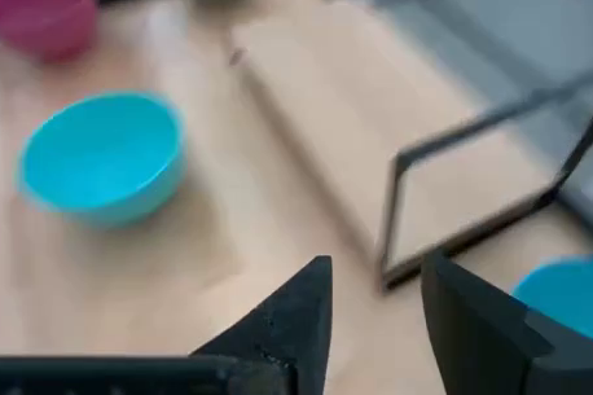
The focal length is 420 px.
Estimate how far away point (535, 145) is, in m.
0.40
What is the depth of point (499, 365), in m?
0.07
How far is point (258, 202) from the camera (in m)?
0.42
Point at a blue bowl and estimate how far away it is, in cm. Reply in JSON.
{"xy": [104, 163], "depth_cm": 42.9}
